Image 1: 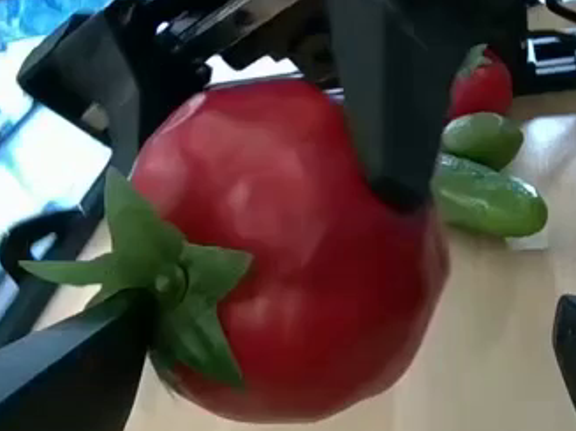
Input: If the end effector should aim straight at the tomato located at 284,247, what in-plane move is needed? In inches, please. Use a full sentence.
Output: To face the tomato located at 284,247 head-on, the hand should translate 0.5 inches to the left and 0.7 inches up.
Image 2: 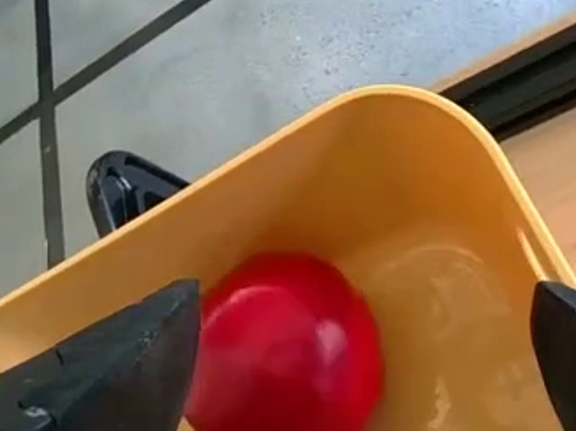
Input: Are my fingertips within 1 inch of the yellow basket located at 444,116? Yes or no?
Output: no
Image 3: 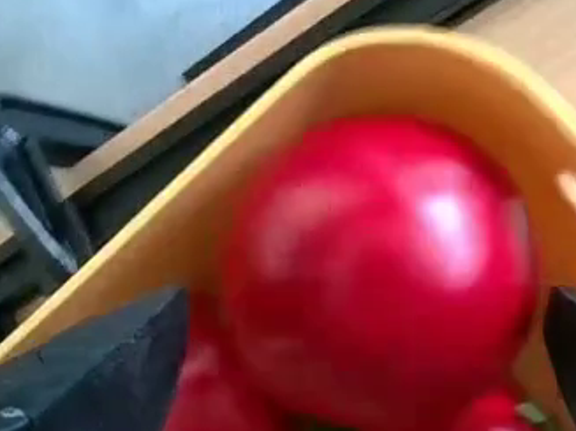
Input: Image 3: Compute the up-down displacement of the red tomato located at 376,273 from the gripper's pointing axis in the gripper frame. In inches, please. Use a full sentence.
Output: Relative to where the jaws point in the wrist view, the red tomato located at 376,273 is 0.4 inches up.
